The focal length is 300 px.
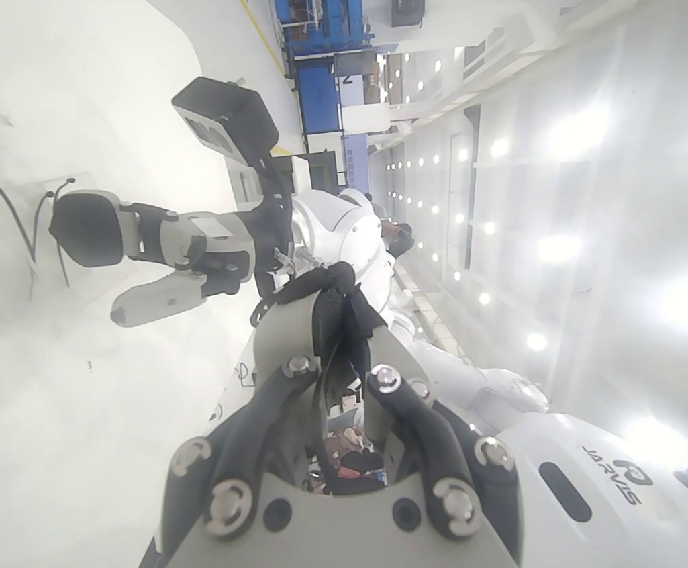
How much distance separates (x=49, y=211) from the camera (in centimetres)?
26.9

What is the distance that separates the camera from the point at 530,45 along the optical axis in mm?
4209

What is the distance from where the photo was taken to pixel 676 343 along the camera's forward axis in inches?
124.02

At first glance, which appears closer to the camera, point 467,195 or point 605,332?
point 605,332

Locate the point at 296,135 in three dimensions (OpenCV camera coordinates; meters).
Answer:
(-0.841, -2.624, 5.537)

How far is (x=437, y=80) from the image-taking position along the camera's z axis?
6160 millimetres

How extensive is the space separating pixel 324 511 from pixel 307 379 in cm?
3.6

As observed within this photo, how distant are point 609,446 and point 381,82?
288.07 inches

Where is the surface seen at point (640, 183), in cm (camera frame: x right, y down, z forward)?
(342.8, -114.0, 345.4)

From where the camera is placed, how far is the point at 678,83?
3.151 m

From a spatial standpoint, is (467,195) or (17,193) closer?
(17,193)

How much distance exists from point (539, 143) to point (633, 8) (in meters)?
1.501

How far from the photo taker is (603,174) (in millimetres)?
3793

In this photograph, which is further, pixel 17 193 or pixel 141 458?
pixel 141 458

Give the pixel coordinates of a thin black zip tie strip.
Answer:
[299, 286]

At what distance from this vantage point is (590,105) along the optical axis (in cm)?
390.7

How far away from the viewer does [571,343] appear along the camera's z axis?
423.8 centimetres

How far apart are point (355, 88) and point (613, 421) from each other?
6863 mm
